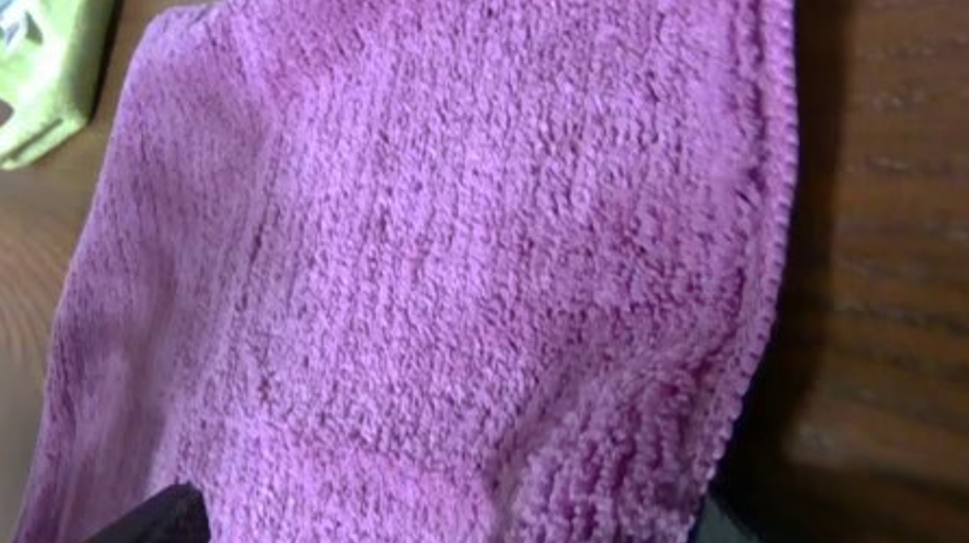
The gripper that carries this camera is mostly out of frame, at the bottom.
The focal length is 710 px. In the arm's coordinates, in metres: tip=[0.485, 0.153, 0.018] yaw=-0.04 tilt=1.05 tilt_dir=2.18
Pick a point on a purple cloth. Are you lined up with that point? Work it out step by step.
Purple cloth: at (416, 316)
Where the gripper would land if lowered straight down: (510, 539)
Error right in the image ≈ -0.035 m
Error up in the image ≈ 0.044 m
Image right, in the arm's axes = (cos(yaw), sin(yaw)) = (cos(-0.04), sin(-0.04)) = (0.999, -0.040)
Image up, in the arm's axes = (-sin(yaw), cos(yaw)) = (0.040, 0.999)
Move = error right × image right + error up × image up = -0.035 × (0.999, -0.040) + 0.044 × (0.040, 0.999) = (-0.033, 0.045) m
Target = tip + move = (0.485, 0.153) + (-0.033, 0.045) = (0.452, 0.198) m
Distance to move = √((-0.033)² + 0.045²) = 0.056 m
Lined up (within 0.02 m)? 0.056 ≥ 0.02, so no
